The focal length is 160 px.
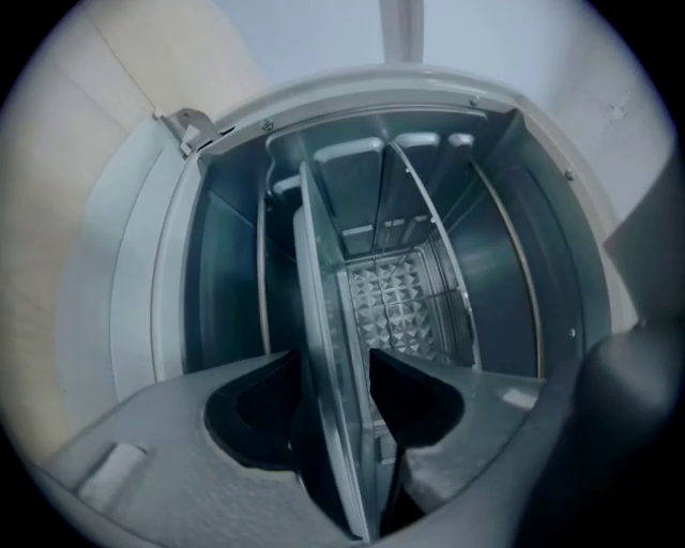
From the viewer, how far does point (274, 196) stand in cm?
11.0

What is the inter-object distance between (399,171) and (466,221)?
99 millimetres

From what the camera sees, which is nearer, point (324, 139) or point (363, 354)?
point (324, 139)

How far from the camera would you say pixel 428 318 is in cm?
24.4

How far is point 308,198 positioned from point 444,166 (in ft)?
0.359

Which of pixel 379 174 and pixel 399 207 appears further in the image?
pixel 399 207

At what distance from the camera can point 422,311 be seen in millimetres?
248

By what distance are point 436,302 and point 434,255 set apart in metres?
0.079

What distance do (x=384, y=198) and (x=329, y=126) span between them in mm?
82

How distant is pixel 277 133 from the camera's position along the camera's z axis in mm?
68

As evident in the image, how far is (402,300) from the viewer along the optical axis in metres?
0.258

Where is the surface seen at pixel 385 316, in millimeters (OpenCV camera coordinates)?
(79, 74, 257)

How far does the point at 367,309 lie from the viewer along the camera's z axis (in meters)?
0.264

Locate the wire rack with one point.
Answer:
(434,269)

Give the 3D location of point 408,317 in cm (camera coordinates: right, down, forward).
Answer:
(11.6, 7.5, 25.0)

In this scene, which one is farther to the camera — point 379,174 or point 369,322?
point 369,322

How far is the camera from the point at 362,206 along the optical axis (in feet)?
0.472

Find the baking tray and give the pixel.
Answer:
[326,354]

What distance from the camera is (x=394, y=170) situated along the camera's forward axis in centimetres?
10.5
